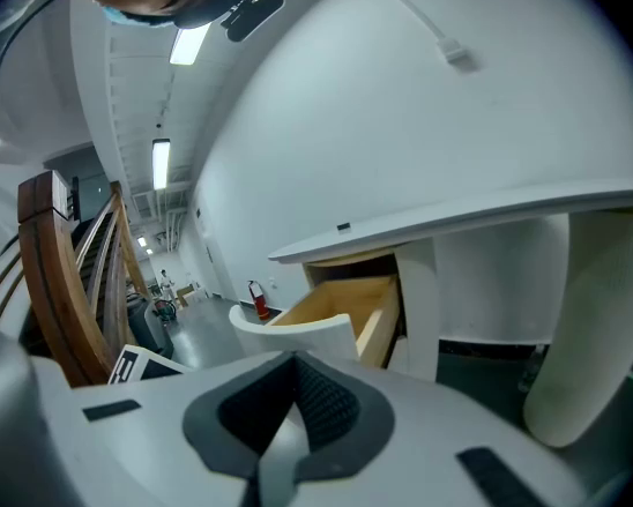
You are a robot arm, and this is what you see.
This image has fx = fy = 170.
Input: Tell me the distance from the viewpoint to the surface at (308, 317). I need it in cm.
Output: about 42 cm
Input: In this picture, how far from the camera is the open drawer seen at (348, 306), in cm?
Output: about 48 cm
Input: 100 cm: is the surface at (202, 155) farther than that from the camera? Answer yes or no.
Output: yes
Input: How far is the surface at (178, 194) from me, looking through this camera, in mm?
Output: about 2777 mm
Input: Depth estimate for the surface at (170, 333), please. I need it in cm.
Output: about 198 cm
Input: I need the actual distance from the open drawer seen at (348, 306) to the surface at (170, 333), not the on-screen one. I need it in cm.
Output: about 295 cm
